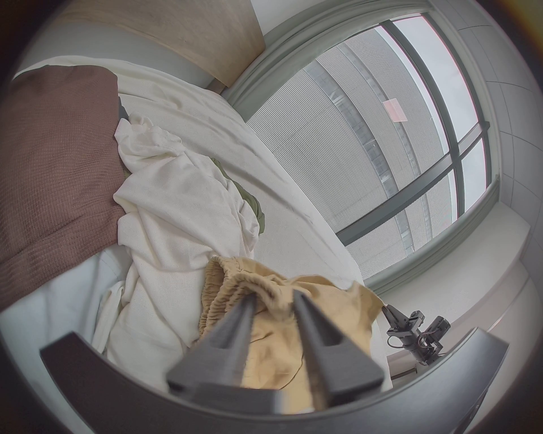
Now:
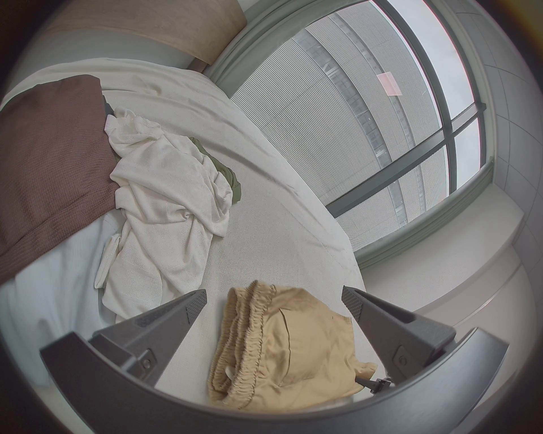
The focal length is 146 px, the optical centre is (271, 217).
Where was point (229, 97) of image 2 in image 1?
[245, 121]
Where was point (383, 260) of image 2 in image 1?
[392, 289]
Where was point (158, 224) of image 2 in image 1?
[176, 273]
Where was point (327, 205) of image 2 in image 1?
[336, 234]
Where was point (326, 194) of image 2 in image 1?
[334, 223]
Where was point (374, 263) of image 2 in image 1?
[384, 292]
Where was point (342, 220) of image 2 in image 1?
[350, 249]
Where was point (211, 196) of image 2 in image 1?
[239, 232]
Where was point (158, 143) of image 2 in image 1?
[178, 161]
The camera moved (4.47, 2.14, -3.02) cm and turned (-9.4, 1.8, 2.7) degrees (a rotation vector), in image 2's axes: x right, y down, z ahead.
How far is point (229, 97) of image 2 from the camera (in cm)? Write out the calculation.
Match in image 1: (245, 121)
Lens distortion: too large to triangulate
Depth ≈ 80.3 cm
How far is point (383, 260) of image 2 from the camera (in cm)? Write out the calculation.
Match in image 1: (392, 289)
Lens distortion: too large to triangulate
Depth ≈ 160.6 cm
